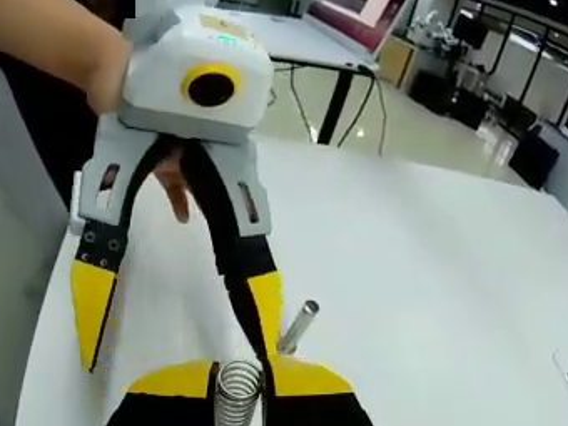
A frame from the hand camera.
Find the depth of the bare metal pin seen at 298,328. [mm] Tell me briefly.
The distance between the lens and the bare metal pin seen at 298,328 is 249 millimetres.
Find the depth of the spring seen at 241,401. [mm] Tell me briefly.
The distance between the lens and the spring seen at 241,401 is 114 millimetres.
Find the depth of the surface at 94,45. [mm] Tell me briefly.
The distance between the lens and the surface at 94,45 is 194 millimetres.
